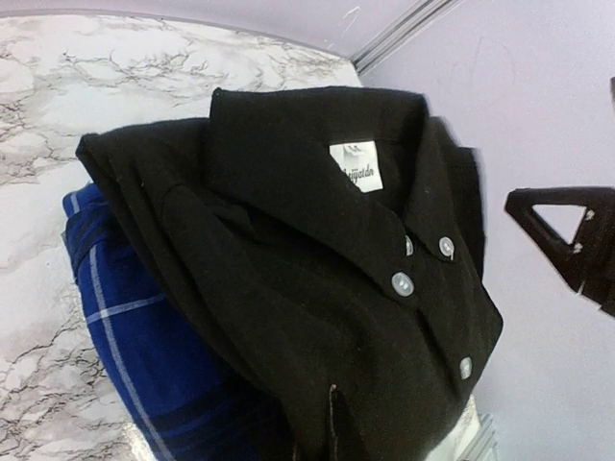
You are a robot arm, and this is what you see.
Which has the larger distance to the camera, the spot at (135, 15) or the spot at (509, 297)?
spot at (509, 297)
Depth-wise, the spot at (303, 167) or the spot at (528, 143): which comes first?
spot at (303, 167)
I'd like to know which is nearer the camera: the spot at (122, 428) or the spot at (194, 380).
spot at (194, 380)
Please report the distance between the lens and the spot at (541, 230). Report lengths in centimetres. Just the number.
18.0
